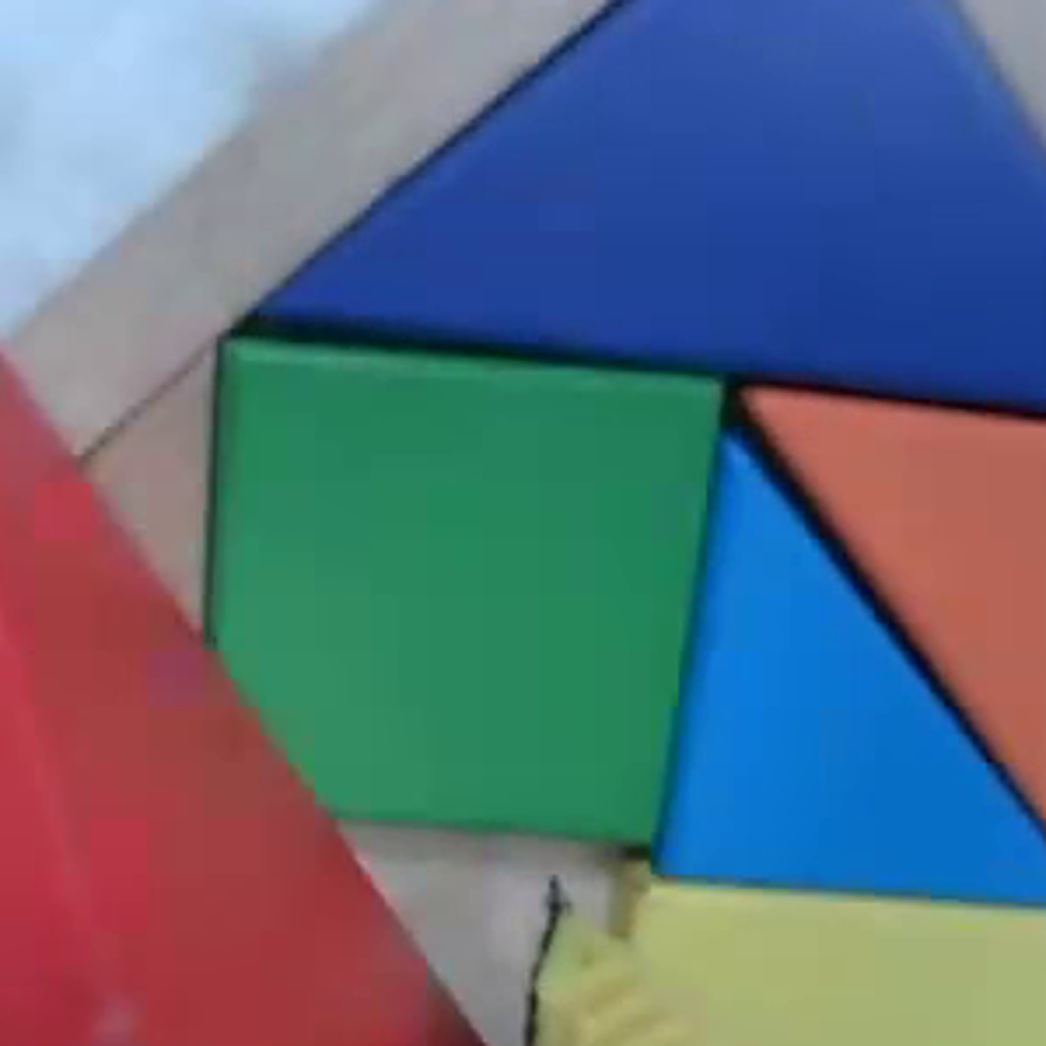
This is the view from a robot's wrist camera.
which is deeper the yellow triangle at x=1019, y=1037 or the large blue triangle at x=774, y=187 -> Comparing the large blue triangle at x=774, y=187 and the yellow triangle at x=1019, y=1037, the more distant object is the yellow triangle.
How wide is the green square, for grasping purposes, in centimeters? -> The real-world width of the green square is close to 3.5 centimetres.
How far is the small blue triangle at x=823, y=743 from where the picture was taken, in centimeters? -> Looking through the camera, the small blue triangle at x=823, y=743 is about 11.6 centimetres away.
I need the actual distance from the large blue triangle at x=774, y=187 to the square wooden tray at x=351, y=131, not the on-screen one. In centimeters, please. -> A string stretched from the large blue triangle at x=774, y=187 to the square wooden tray would measure 2.8 centimetres.
